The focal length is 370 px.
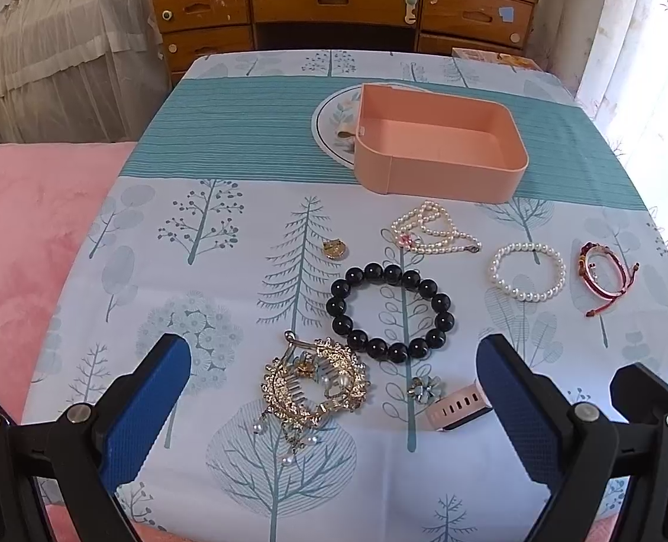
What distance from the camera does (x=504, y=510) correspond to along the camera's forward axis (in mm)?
191

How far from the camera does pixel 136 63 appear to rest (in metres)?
0.959

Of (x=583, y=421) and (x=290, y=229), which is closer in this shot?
(x=583, y=421)

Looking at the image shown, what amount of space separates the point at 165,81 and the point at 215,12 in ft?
1.221

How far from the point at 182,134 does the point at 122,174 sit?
94 mm

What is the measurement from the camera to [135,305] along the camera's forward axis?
0.928 feet

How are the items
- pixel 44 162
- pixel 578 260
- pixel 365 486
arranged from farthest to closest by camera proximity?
pixel 44 162 → pixel 578 260 → pixel 365 486

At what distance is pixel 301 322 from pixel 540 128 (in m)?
0.413

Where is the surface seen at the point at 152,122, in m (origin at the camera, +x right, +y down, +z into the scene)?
(-0.255, -0.200, 0.429)

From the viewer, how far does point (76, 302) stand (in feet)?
0.923

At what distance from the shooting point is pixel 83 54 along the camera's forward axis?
0.856 m

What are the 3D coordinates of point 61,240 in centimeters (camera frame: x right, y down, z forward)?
(-45.0, -3.6, 47.7)

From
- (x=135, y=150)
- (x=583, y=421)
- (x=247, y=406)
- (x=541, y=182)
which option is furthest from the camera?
(x=135, y=150)

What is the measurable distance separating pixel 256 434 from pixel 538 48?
1202 millimetres

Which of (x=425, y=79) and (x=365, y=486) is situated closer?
(x=365, y=486)

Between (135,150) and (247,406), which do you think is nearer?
(247,406)

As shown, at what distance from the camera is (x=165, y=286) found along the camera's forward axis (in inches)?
11.54

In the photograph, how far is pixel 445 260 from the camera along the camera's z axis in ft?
1.002

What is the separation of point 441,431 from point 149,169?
397mm

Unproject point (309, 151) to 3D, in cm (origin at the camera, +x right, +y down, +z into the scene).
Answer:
(-2.7, -13.1, 38.5)

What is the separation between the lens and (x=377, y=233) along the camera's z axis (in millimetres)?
322

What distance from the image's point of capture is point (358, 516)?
0.198 metres

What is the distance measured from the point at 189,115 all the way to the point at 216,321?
0.310 metres
